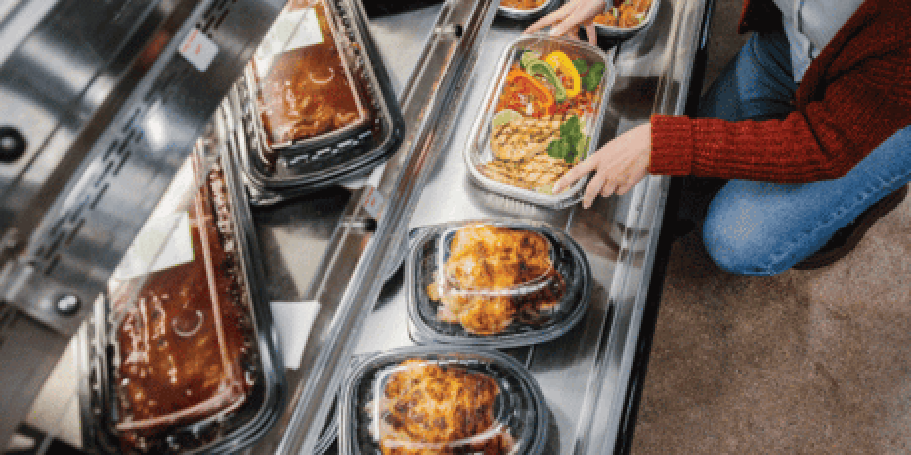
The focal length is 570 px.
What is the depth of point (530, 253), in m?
0.81
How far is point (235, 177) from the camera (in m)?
0.71
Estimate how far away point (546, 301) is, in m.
0.79
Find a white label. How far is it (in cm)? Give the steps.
Location: (157, 247)
Opposite edges: (116, 277), (189, 223)
Size in pixels = sqrt((189 - 116)^2 + (277 - 223)^2) = 91 px
True size ≈ 9.4 cm
Depth = focal length * true size / size in pixels = 570 * 9.4 / 91 = 58.9 cm
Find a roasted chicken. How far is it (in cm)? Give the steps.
Location: (497, 279)
Opposite edges: (427, 291), (556, 271)
Size in pixels = sqrt((556 - 427)^2 + (291 - 271)^2) = 131 px
True size ≈ 18.4 cm
Depth = focal length * true size / size in pixels = 570 * 18.4 / 131 = 80.1 cm
